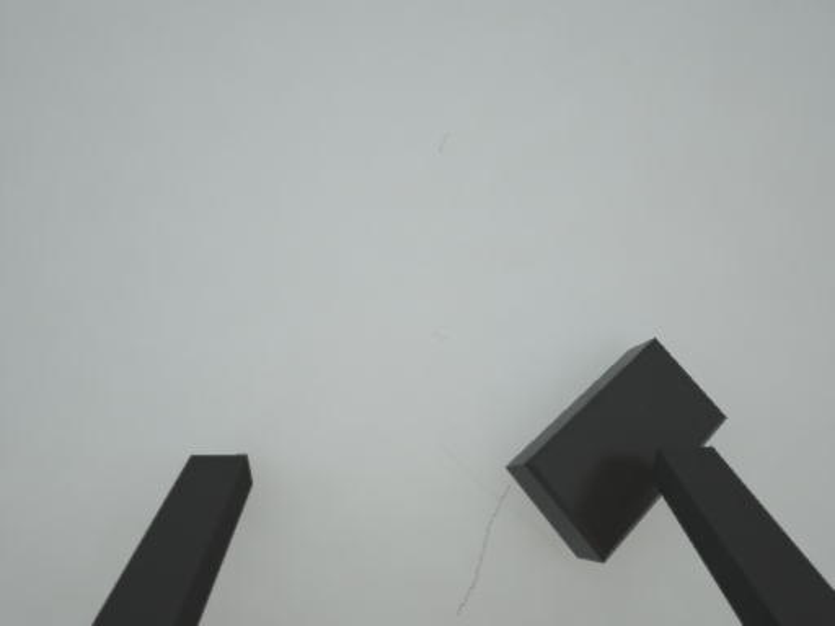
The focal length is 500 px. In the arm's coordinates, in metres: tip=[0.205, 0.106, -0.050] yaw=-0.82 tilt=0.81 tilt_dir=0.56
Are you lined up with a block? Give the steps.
Block: pixel (614, 449)
Going straight down, the gripper lands at: (438, 464)
Offset right in the picture ≈ 0.044 m
Offset up in the picture ≈ 0.003 m
Picture right, in the arm's axes = (cos(yaw), sin(yaw)) = (cos(-0.82), sin(-0.82)) = (0.682, -0.731)
Picture up, in the arm's axes = (-sin(yaw), cos(yaw)) = (0.731, 0.682)
Move = offset right × picture right + offset up × picture up = 0.044 × (0.682, -0.731) + 0.003 × (0.731, 0.682) = (0.032, -0.030) m
New position = tip + move = (0.205, 0.106) + (0.032, -0.030) = (0.237, 0.076) m
Length of the move = √(0.032² + (-0.030)²) = 0.044 m
Lined up (within 0.02 m)? 0.044 ≥ 0.02, so no
